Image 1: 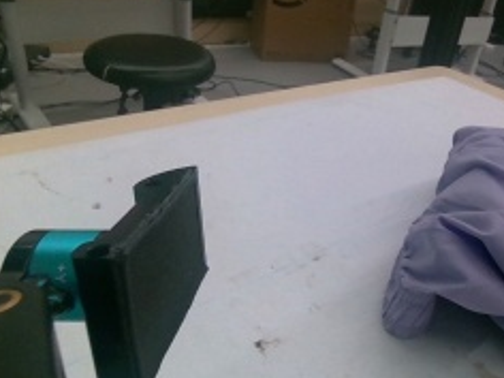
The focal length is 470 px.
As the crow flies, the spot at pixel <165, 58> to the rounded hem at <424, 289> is 108.2 cm.
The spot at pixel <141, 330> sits 7.7 cm from the camera.
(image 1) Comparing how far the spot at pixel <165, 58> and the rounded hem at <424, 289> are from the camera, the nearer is the rounded hem at <424, 289>.
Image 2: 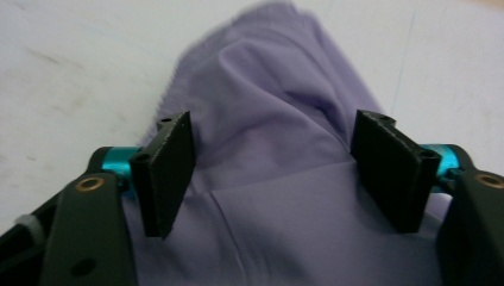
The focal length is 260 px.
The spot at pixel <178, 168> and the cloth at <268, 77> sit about 9.3 cm from each other.
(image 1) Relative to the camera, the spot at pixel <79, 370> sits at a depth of 22.0 cm.
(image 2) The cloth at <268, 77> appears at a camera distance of 16.3 cm.
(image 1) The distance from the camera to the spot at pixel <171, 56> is 120.5 cm.
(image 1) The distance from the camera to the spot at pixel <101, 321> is 7.5 cm.
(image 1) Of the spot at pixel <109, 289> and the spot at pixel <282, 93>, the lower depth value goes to the spot at pixel <109, 289>.
